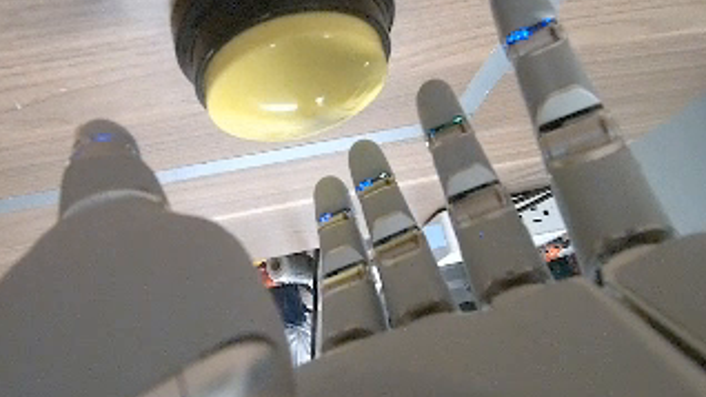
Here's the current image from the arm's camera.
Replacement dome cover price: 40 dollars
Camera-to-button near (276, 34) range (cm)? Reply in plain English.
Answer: The button near (276, 34) has a depth from the camera of 16 cm.
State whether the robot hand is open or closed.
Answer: Open, fingers extended
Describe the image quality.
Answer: Bright but grainy and slightly soft
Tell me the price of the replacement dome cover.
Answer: The replacement dome cover costs 40 dollars.
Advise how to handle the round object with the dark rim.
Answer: Press gently on the middle of its yellow dome with a fingertip, keeping the push straight.
